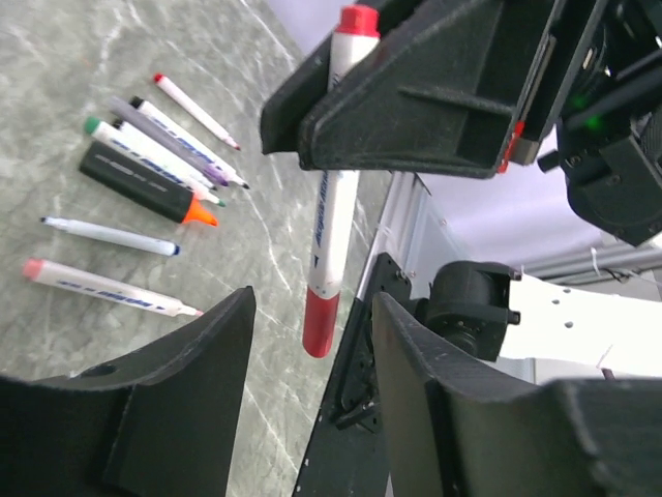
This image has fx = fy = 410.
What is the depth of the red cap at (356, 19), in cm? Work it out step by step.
Real size ≈ 1.1 cm
Opposite edges: (341, 17), (378, 22)
Size in the image = √((378 - 341)² + (22 - 17)²) = 37 px
Depth = focal length · real size / size in the image = 410 · 1.1 / 37 = 12.2 cm
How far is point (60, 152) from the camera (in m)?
0.253
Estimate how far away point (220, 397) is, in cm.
10.2
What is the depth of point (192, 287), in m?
0.300
